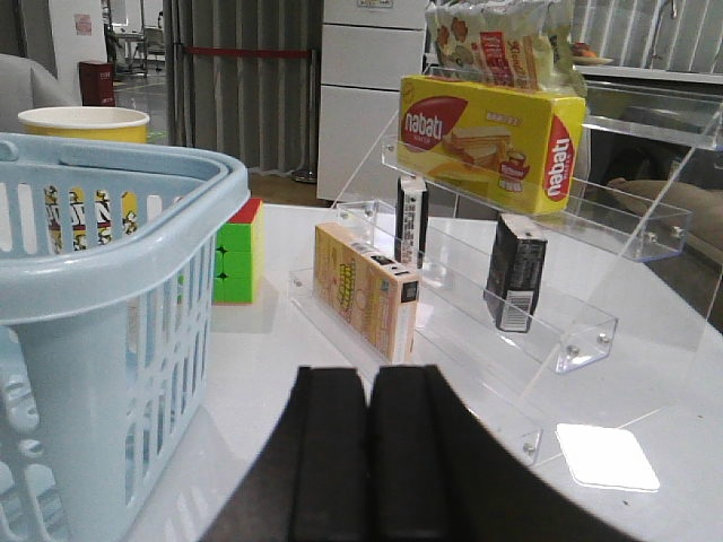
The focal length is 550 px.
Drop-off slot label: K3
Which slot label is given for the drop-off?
Slot K3
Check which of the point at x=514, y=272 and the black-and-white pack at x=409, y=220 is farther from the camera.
black-and-white pack
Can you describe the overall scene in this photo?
A white table holds a light blue plastic basket on the left and a tiered clear rack with several boxed items on the right. Dark gripper fingers reach in from the bottom edge. Behind the table are pale cabinets, a curtain and part of a room with a green floor.
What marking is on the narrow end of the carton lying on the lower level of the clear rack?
It has a barcode printed on it.
